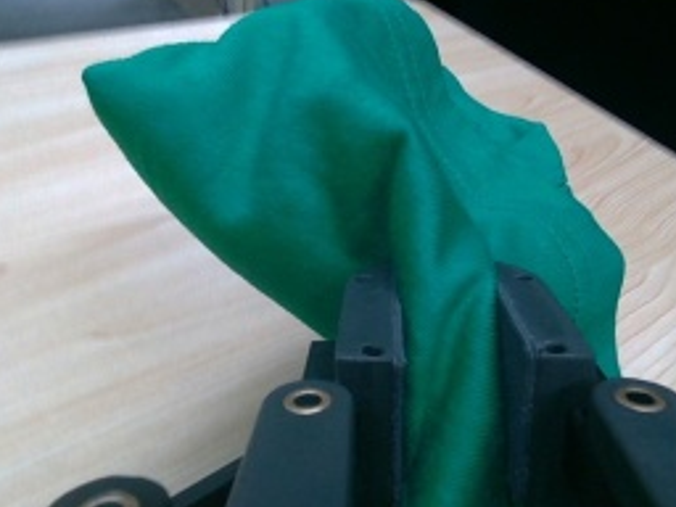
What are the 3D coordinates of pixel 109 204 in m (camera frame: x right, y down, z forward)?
(-0.103, -0.022, 0.267)

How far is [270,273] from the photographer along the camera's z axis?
10.7 cm

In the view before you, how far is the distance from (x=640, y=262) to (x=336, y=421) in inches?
10.66

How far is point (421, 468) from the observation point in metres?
0.082

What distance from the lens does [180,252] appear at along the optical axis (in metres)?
0.251

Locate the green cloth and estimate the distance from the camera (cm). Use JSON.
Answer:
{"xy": [373, 186], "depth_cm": 10.3}

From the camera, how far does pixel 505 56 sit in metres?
0.457

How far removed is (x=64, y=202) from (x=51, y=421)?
112mm

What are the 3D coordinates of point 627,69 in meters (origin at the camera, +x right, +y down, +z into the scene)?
(0.539, -0.342, 1.039)

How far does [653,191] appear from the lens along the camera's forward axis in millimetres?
340

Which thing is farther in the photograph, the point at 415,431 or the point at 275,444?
the point at 415,431

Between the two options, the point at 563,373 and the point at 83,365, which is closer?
the point at 563,373

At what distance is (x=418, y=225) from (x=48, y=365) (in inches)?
6.35

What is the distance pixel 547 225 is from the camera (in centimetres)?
12.1

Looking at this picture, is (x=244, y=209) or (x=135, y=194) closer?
(x=244, y=209)

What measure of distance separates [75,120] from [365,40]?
0.241 meters

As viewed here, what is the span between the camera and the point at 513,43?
1.272 m

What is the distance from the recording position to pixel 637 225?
0.311 m
